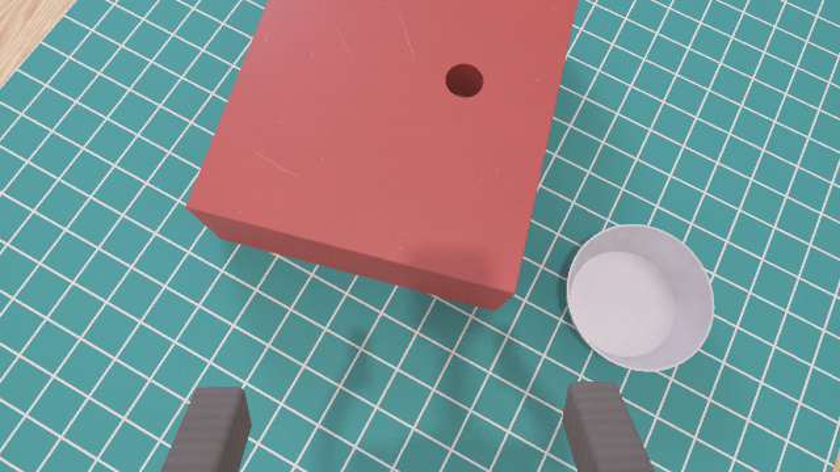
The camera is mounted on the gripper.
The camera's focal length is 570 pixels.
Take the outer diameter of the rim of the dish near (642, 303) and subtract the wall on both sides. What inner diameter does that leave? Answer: 7.8 cm
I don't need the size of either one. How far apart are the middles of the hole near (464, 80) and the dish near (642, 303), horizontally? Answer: 14.7 cm
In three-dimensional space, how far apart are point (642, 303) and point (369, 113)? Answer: 18.9 cm
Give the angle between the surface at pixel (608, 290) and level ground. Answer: 0 degrees
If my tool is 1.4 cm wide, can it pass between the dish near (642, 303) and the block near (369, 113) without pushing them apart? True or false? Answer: True
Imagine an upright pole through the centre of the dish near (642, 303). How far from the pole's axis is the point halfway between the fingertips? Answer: 13.9 cm
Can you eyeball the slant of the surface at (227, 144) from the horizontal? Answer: 0 degrees
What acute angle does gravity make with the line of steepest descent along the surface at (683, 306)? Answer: 21 degrees
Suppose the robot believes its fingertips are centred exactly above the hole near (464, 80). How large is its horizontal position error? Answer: 16.9 cm
